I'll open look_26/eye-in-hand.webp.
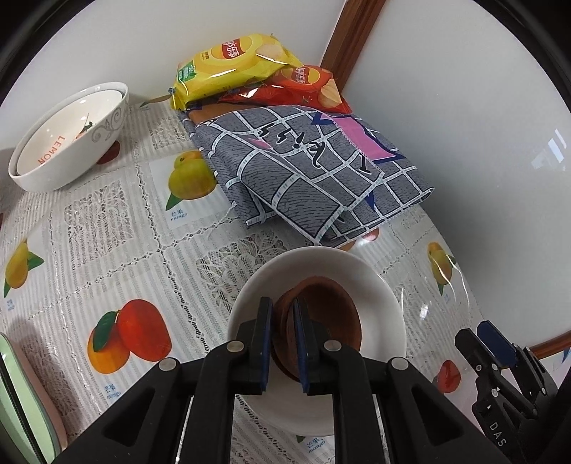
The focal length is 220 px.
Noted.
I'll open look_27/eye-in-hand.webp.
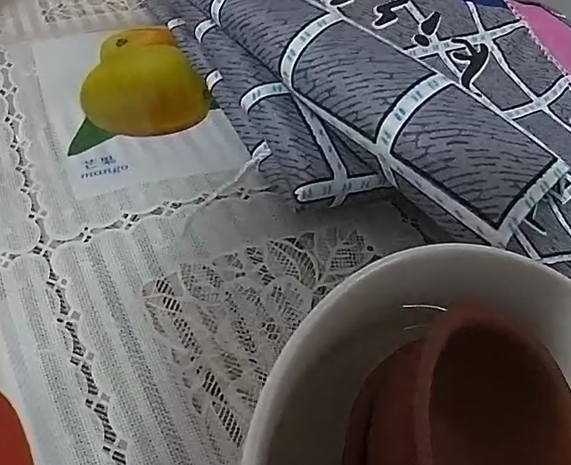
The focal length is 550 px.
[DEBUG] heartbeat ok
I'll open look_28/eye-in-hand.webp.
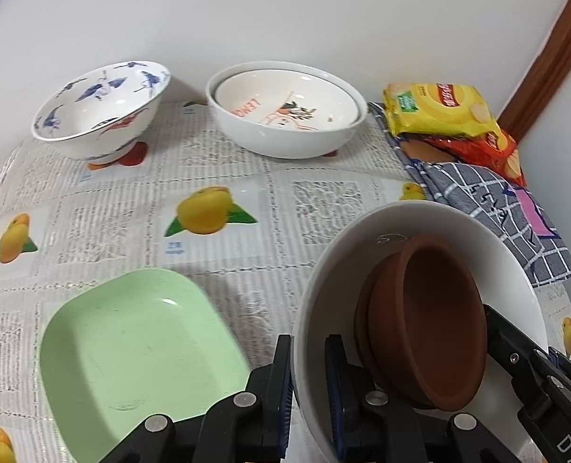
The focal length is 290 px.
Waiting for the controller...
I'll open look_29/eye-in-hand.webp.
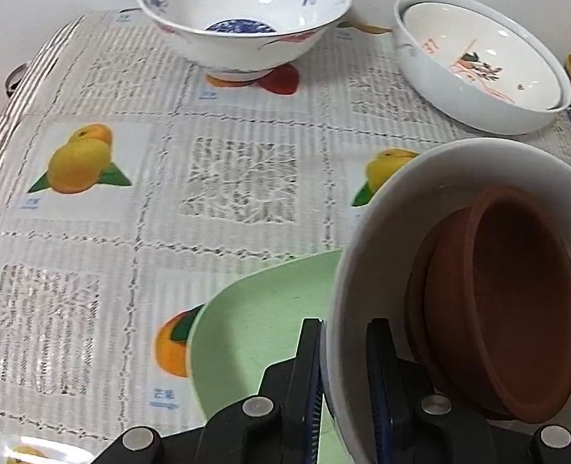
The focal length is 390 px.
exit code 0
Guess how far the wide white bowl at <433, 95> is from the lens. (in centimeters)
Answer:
29.6cm
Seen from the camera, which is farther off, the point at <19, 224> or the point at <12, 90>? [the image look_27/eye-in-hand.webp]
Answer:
The point at <12, 90>
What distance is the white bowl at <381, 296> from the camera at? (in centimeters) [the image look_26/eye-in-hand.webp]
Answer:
14.5cm
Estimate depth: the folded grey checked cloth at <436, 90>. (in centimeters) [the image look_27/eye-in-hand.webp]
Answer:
14.9cm
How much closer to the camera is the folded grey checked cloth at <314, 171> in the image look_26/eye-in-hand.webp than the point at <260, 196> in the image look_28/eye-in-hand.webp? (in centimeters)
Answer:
7.9cm
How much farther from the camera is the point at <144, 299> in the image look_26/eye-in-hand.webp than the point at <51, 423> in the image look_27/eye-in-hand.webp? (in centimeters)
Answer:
2.2cm
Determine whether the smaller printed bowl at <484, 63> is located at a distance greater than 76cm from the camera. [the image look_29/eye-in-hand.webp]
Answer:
Nope
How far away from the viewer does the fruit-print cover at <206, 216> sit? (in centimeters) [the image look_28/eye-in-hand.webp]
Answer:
26.8cm
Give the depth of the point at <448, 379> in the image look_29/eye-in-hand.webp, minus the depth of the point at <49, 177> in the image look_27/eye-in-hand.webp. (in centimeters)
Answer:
-8.8cm
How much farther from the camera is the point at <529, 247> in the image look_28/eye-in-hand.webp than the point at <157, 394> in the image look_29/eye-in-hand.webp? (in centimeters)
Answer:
10.0cm
